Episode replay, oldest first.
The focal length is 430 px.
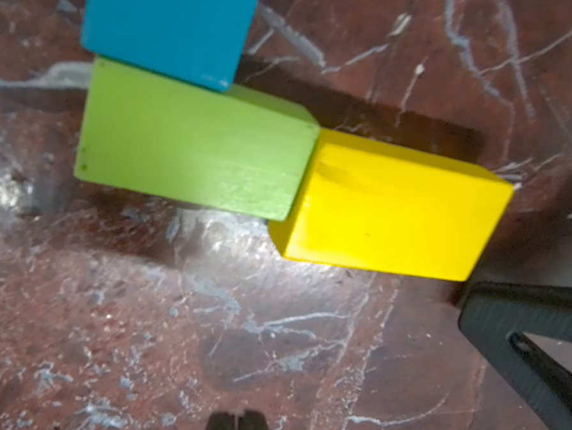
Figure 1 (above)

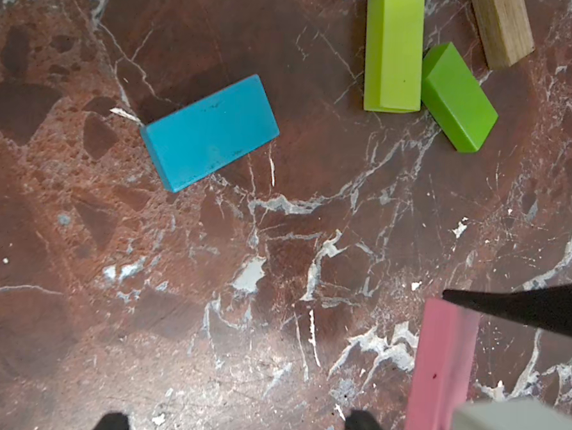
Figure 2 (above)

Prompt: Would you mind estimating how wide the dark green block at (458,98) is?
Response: 4 cm.

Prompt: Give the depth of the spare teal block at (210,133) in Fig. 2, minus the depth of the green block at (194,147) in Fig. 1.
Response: 10 cm.

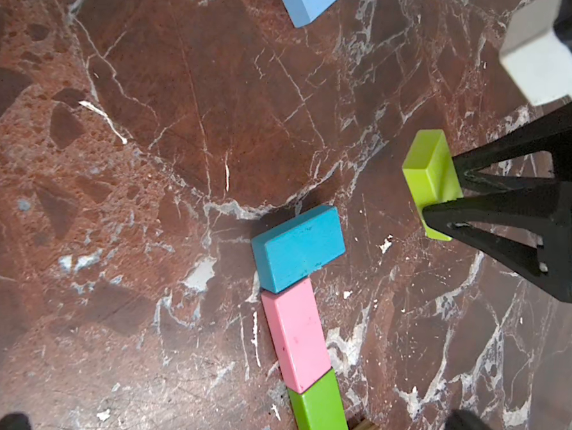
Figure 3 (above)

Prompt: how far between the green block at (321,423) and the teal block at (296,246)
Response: 11 cm.

